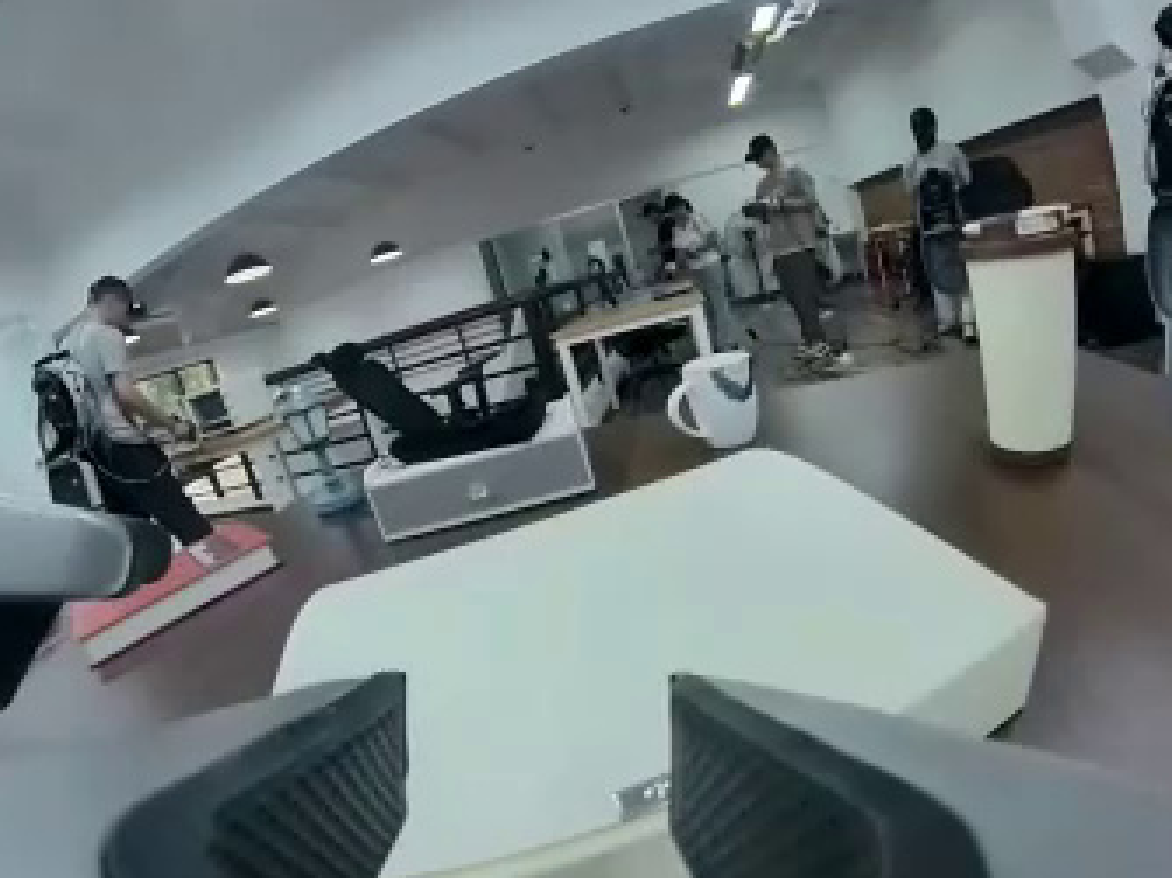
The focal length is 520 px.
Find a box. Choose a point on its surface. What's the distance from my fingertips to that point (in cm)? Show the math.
Where the fingertips would meet: pixel (487, 665), depth ≈ 10.7 cm
Box: pixel (414, 494), depth ≈ 56.3 cm
Ahead = object depth − fingertip depth = 56.3 − 10.7 = 45.6 cm
Right of the fingertips ≈ -10.9 cm
Down from the fingertips ≈ 3.1 cm
Total distance = √(ahead² + right² + down²) = √(45.6² + (-10.9)² + 3.1²) = 47.0 cm
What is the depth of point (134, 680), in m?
0.407
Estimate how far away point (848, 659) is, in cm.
16.4
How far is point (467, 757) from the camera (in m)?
0.174
